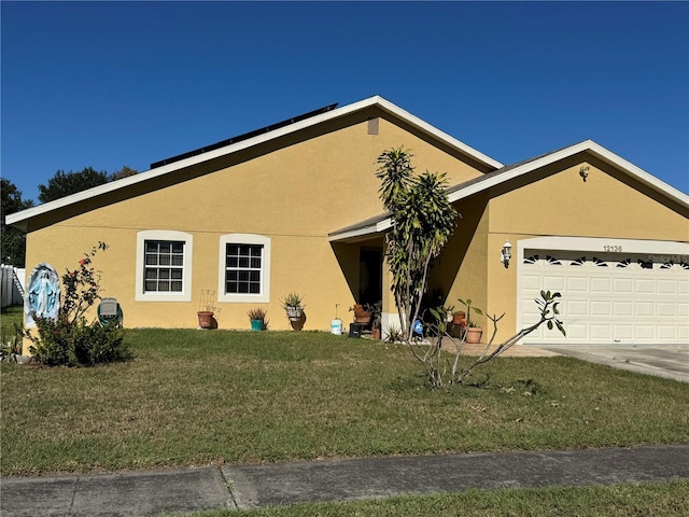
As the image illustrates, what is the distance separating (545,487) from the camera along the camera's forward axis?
4.82 metres

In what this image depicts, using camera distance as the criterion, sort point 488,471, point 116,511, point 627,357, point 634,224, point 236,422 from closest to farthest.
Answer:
1. point 116,511
2. point 488,471
3. point 236,422
4. point 627,357
5. point 634,224

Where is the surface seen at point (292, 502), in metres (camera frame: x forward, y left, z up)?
(4.39, 0.38, -1.78)

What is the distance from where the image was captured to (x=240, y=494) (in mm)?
4527

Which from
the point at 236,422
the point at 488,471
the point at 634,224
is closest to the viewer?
the point at 488,471

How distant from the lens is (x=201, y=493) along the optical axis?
4527 millimetres

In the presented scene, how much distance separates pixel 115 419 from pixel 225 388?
192cm

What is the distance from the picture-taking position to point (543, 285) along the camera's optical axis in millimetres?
14461

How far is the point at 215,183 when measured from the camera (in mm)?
16312

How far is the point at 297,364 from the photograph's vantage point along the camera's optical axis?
34.2ft

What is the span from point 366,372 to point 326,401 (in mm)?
2321

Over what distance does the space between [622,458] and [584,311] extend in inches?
375

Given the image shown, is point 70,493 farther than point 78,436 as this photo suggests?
No

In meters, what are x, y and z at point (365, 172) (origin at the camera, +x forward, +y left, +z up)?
(17.59, -0.61, 2.51)

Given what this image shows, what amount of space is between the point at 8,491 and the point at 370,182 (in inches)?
555

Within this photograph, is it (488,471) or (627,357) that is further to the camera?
(627,357)

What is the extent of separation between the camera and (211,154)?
15930 mm

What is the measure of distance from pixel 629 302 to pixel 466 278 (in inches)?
159

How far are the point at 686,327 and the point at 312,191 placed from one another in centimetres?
1044

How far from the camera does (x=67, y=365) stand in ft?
32.0

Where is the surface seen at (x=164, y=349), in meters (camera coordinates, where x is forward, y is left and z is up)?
(11.83, 3.55, -1.79)

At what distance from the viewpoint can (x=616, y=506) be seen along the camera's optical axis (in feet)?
14.6

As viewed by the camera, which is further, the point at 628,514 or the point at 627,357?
the point at 627,357
